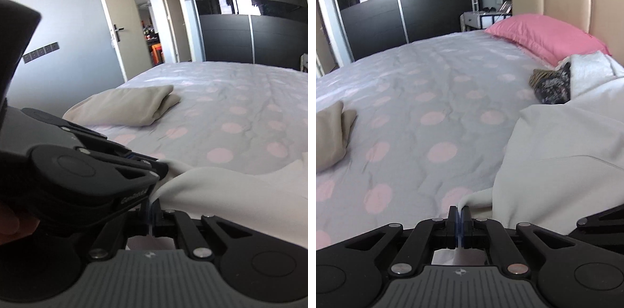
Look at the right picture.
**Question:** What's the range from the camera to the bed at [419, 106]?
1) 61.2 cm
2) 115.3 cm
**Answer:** 1

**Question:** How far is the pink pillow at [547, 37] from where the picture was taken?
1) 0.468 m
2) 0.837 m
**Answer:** 2

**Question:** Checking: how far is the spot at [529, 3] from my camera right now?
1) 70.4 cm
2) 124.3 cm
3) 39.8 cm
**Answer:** 2

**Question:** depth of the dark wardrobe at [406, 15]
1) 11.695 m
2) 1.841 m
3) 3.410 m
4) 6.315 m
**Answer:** 2

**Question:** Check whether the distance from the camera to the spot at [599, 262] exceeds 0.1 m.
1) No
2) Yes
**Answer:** 1

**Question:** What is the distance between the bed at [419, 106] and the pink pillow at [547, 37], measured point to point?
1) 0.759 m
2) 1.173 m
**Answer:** 1

